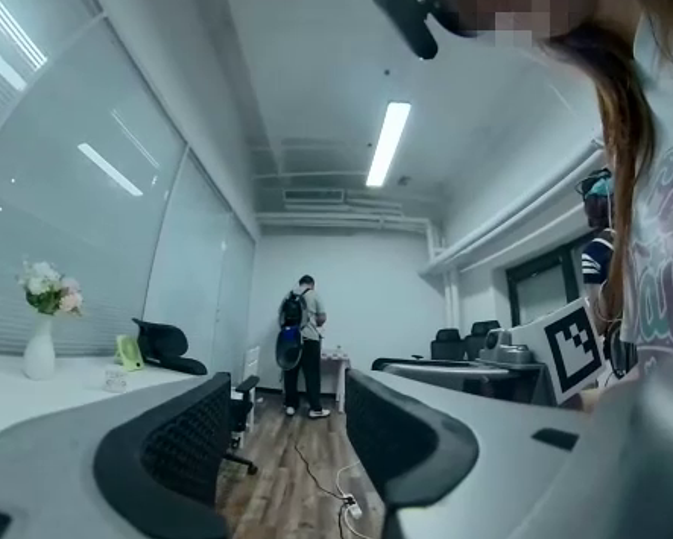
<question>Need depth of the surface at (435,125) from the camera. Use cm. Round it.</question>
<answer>247cm</answer>
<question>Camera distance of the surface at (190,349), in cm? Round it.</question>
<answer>162cm</answer>
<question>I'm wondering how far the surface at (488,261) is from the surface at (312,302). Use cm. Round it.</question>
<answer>232cm</answer>
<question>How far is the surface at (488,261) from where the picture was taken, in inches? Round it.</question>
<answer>112in</answer>
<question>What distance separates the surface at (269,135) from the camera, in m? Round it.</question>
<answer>2.59m</answer>
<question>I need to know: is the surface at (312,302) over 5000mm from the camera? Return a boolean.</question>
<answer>false</answer>
